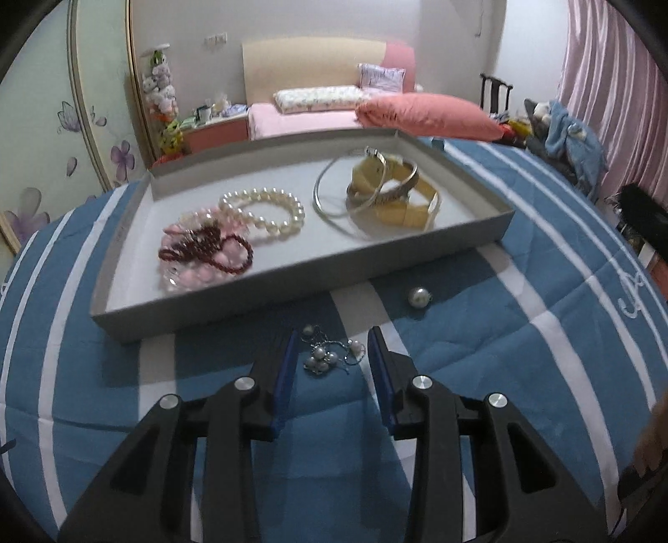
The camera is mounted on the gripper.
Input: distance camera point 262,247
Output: Looks like 18.4 centimetres.
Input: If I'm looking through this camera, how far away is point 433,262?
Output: Estimated at 17.9 centimetres.
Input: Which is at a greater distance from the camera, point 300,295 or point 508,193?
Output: My answer is point 508,193.
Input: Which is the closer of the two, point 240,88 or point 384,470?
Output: Going with point 384,470.
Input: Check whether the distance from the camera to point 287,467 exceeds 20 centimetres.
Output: no
